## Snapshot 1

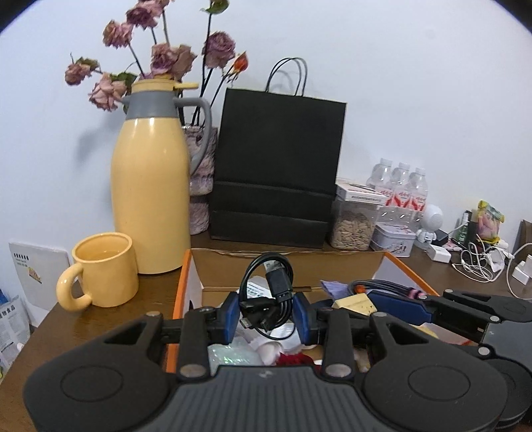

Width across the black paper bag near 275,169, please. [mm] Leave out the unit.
252

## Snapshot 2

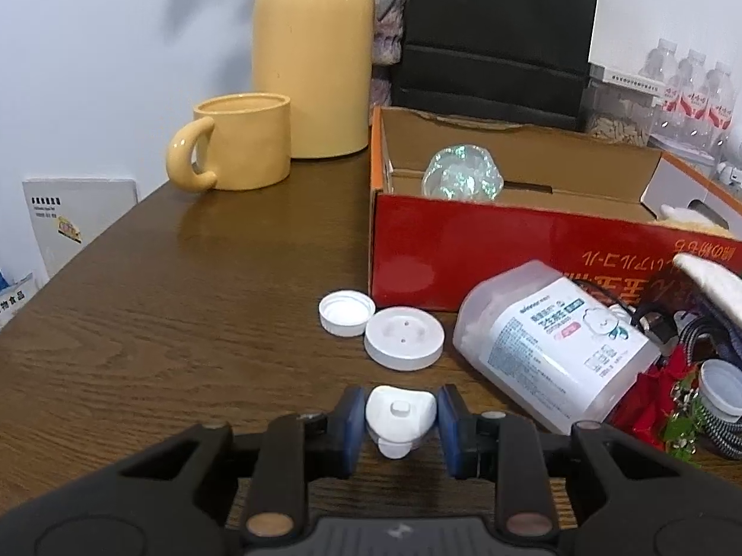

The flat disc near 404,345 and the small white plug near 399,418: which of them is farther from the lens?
flat disc

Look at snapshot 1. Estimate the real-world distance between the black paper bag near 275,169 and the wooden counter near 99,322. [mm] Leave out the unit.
418

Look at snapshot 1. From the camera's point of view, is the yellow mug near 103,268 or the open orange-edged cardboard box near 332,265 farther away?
open orange-edged cardboard box

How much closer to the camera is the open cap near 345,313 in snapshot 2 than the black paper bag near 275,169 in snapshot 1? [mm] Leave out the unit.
259

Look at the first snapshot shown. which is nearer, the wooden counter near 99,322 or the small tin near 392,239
wooden counter

